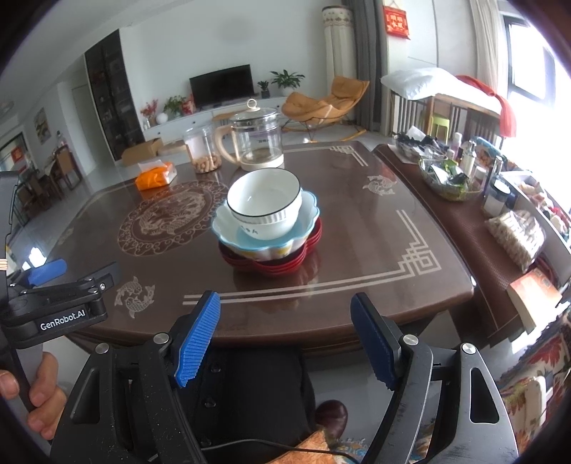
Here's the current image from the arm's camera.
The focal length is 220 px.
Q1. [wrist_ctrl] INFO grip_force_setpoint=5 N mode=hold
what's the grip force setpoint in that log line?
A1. 5 N

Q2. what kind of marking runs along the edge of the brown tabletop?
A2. It has pale border lines that turn into an angular, maze-like design at the corner.

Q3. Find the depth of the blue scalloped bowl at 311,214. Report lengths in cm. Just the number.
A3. 34.1

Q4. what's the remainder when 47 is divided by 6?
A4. It's 5

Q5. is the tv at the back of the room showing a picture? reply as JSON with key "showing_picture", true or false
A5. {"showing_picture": false}

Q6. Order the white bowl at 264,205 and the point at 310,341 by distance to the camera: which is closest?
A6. point at 310,341

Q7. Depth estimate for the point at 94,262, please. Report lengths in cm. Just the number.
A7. 44.3

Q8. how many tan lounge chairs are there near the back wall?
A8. There is one tan lounge chair.

